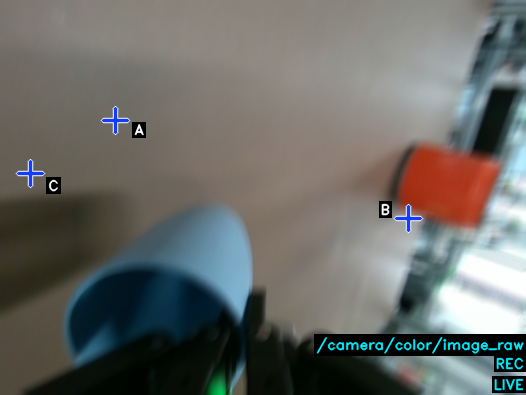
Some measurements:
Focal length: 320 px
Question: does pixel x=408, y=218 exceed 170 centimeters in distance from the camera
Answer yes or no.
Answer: no

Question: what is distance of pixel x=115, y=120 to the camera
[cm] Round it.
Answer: about 23 centimeters

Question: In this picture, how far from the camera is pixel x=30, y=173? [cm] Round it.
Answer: about 20 centimeters

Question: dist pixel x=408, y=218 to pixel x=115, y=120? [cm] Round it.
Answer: about 101 centimeters

